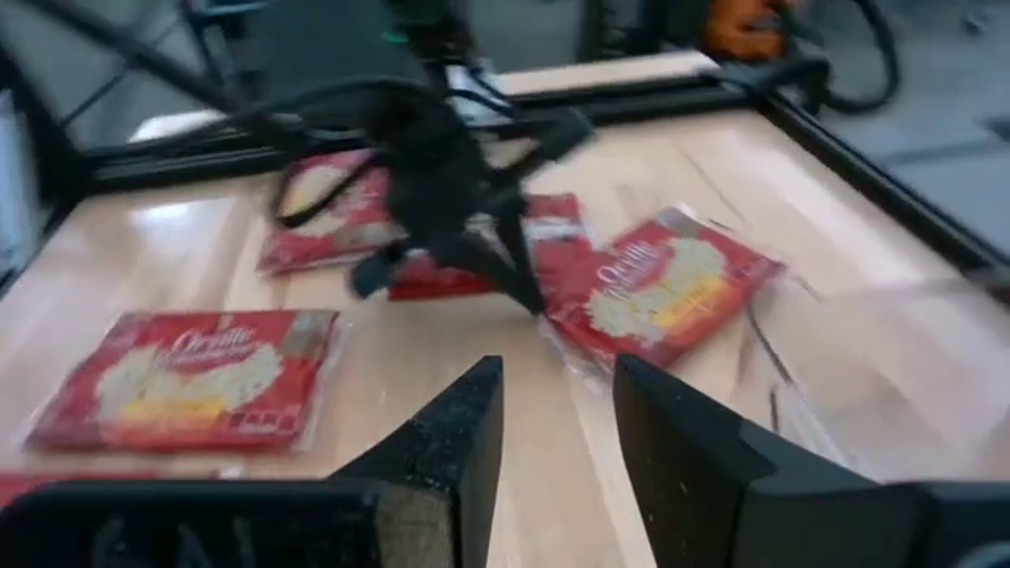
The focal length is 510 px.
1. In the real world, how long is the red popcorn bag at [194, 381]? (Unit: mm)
Roughly 160 millimeters.
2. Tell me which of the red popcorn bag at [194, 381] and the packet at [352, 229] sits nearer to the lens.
The red popcorn bag.
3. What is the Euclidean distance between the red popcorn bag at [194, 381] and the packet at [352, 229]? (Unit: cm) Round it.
Roughly 16 centimeters.
